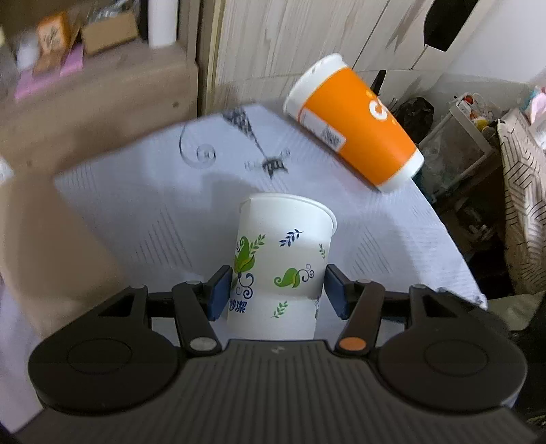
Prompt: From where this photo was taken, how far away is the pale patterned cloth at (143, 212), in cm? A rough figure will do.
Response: Maybe 18 centimeters.

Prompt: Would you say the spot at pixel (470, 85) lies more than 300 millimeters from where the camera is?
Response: Yes

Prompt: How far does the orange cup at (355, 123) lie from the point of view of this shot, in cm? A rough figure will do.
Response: I'd estimate 21 centimeters.

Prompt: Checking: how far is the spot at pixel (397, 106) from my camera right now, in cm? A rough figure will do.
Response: 98 centimeters from the camera.

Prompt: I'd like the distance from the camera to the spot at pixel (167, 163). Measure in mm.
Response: It's 203 millimeters away.

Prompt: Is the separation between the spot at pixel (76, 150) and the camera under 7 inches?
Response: No

